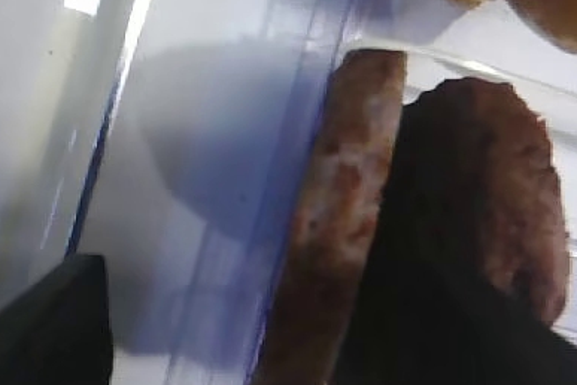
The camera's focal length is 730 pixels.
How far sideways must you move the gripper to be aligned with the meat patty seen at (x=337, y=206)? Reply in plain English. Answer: The left-right offset of the meat patty seen at (x=337, y=206) with respect to the end effector is 1 centimeter right.
